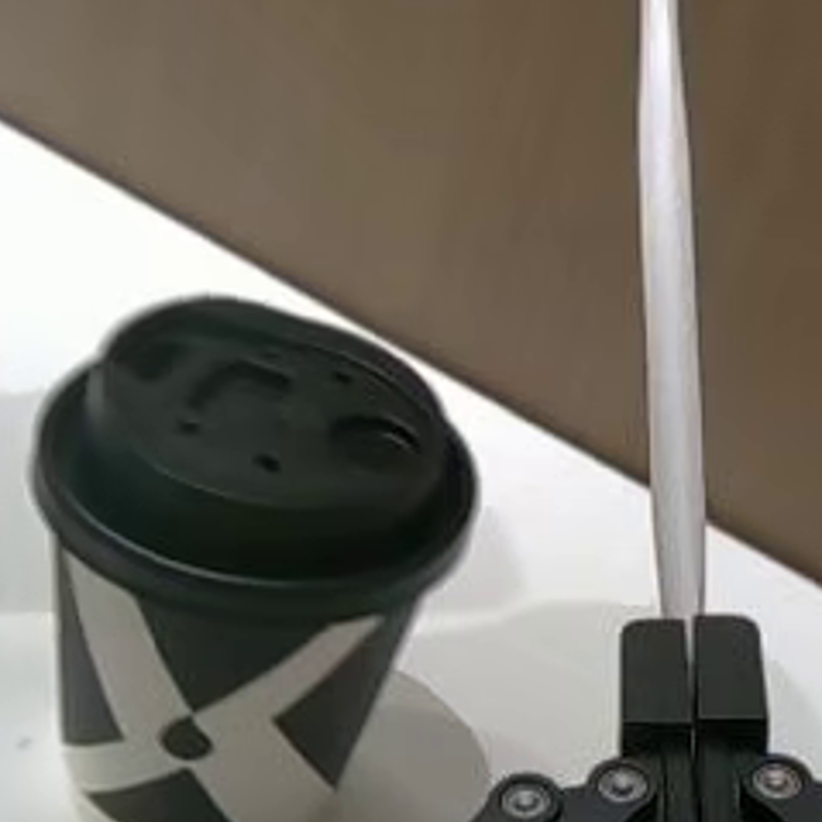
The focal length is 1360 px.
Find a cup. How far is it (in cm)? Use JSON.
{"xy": [256, 569], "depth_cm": 24.4}
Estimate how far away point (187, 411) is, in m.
0.253
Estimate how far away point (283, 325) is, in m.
0.287
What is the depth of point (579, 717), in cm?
36.6
